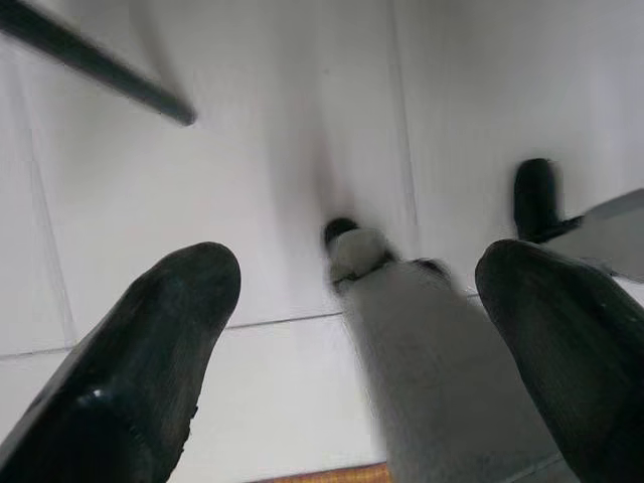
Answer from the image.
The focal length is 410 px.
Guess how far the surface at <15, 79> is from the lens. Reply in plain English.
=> The camera is 22.4 in from the surface at <15, 79>.
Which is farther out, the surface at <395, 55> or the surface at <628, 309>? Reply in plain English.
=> The surface at <395, 55> is further away.
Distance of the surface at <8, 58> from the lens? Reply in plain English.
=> 22.1 in.
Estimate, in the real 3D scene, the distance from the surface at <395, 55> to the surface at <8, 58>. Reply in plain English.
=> Estimated: 21.2 in.
